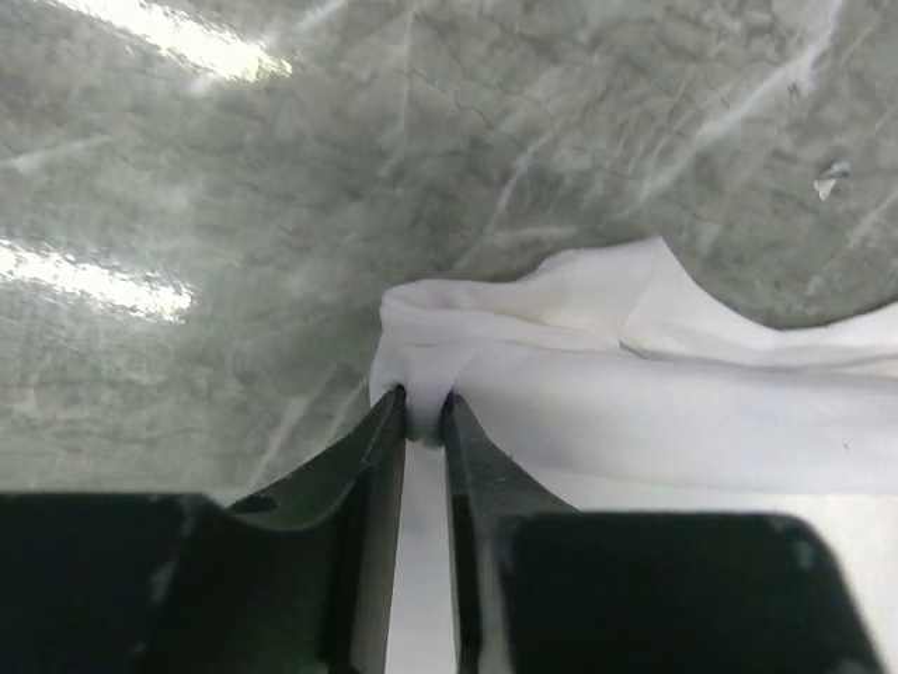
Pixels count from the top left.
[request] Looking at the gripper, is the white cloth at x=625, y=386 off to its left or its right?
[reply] right
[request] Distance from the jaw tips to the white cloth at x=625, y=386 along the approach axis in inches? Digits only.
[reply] 0.8
